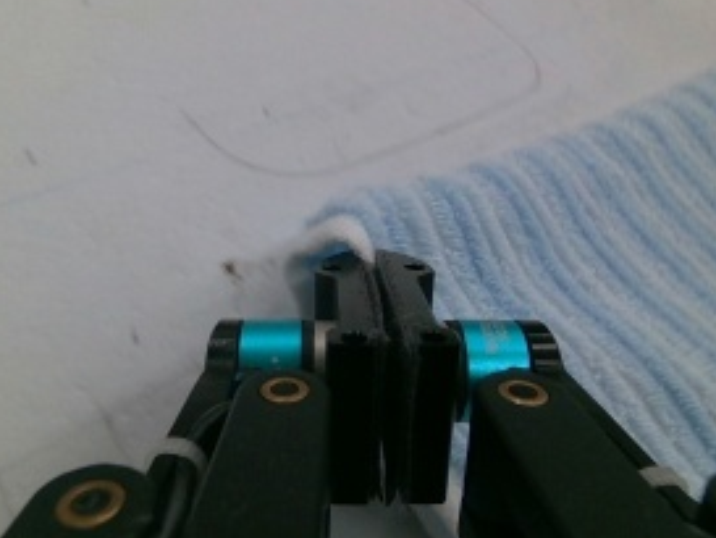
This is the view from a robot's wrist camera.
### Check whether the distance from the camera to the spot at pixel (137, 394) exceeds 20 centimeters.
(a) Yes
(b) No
(b)

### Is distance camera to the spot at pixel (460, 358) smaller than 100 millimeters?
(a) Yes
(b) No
(a)

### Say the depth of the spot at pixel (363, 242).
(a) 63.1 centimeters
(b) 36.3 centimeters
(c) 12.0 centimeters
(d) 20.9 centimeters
(c)

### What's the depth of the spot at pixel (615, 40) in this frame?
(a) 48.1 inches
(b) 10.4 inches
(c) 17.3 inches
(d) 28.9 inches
(b)

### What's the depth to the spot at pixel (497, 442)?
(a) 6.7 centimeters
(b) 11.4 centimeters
(a)

